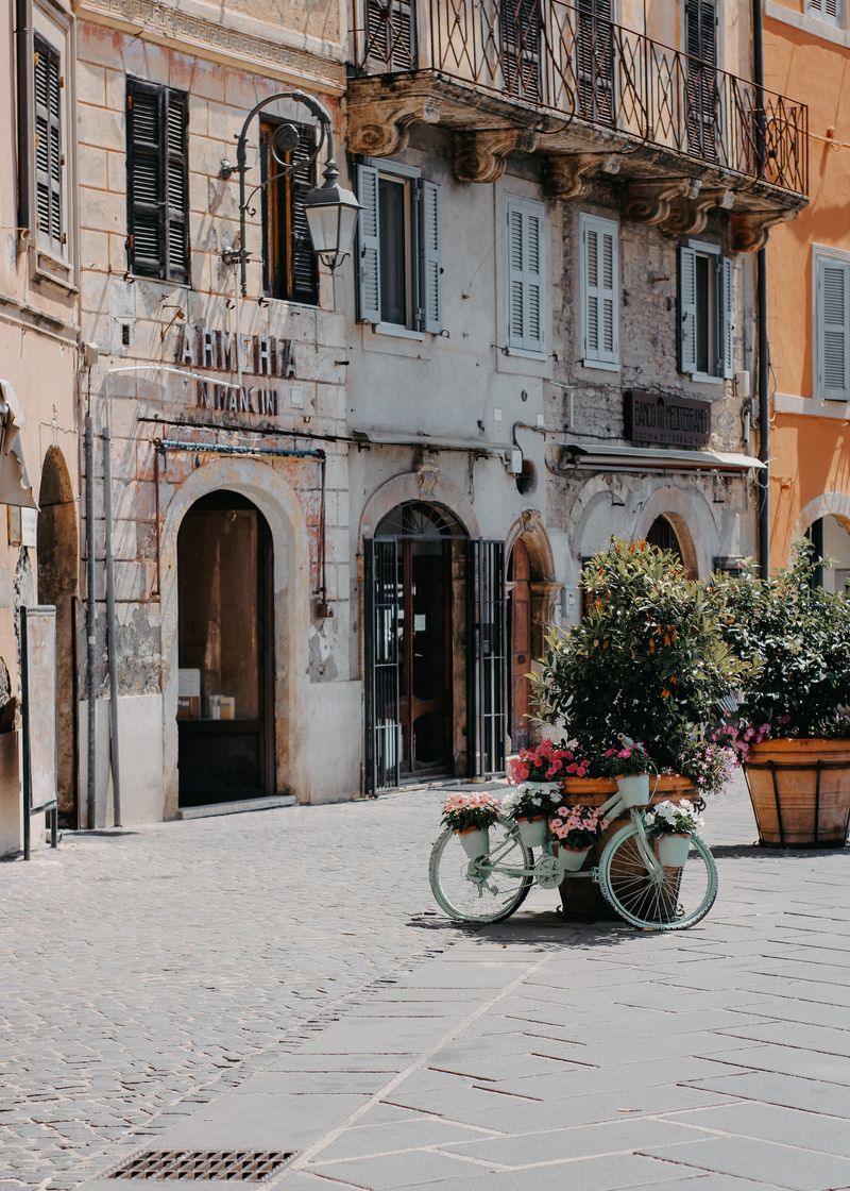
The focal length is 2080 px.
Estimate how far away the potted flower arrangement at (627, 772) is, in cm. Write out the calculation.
Edges: (618, 737), (648, 804)
Real size: about 36.0 cm
Size in the image = sqrt((648 - 618)^2 + (804 - 737)^2) = 73 px
Distance from the camera = focal length * real size / size in the image = 2080 * 36.0 / 73 = 1025.8 cm
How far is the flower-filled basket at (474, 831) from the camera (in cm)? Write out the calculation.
Edges: (471, 793), (471, 861)
Real size: about 33.4 cm
Size in the image = 861 - 793 = 68 px
Distance from the camera = focal length * real size / size in the image = 2080 * 33.4 / 68 = 1021.6 cm
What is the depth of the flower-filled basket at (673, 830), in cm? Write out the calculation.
Edges: (669, 800), (669, 869)
Real size: about 32.9 cm
Size in the image = 869 - 800 = 69 px
Distance from the camera = focal length * real size / size in the image = 2080 * 32.9 / 69 = 991.8 cm
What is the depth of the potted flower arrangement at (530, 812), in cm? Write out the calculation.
Edges: (534, 782), (534, 849)
Real size: about 31.9 cm
Size in the image = 849 - 782 = 67 px
Distance from the camera = focal length * real size / size in the image = 2080 * 31.9 / 67 = 990.3 cm
